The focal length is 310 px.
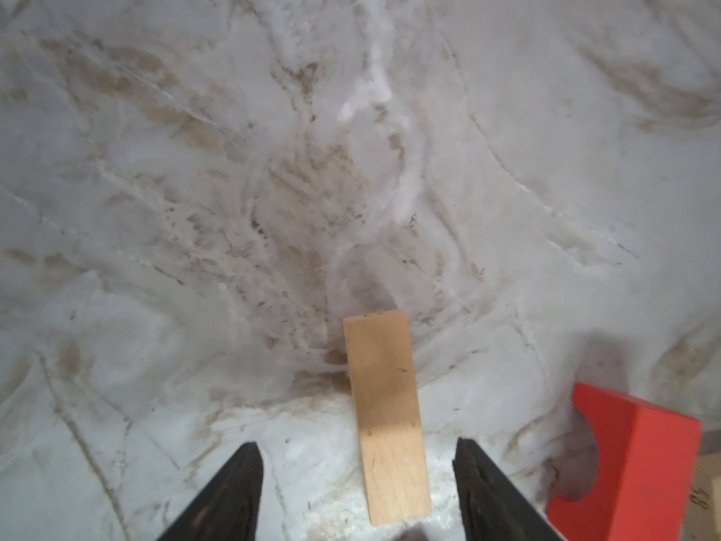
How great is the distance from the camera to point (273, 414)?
0.416 ft

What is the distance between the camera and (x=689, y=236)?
150 mm

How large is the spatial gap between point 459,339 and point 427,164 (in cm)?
7.3

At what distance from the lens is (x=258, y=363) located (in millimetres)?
127

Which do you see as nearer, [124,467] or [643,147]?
[124,467]

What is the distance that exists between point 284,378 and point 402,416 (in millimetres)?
50

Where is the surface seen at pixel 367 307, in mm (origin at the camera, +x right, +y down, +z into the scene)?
(3, 15, 133)

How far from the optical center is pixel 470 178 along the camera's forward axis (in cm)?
13.9

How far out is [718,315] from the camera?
15.1cm

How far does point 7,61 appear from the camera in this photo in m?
0.121

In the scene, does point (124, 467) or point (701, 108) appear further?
point (701, 108)

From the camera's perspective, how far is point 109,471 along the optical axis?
120mm

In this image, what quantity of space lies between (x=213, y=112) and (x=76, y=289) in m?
0.084

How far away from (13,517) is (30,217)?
10.7 cm

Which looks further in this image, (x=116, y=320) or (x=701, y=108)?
(x=701, y=108)

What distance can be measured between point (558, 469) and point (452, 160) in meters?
0.140

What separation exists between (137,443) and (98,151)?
0.355ft

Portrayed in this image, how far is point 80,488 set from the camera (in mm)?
118

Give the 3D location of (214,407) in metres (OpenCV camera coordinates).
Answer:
(-0.059, 0.052, 0.125)

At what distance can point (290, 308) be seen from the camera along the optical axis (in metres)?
0.129

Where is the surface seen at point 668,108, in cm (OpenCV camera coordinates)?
(14.7, -7.2, 15.1)
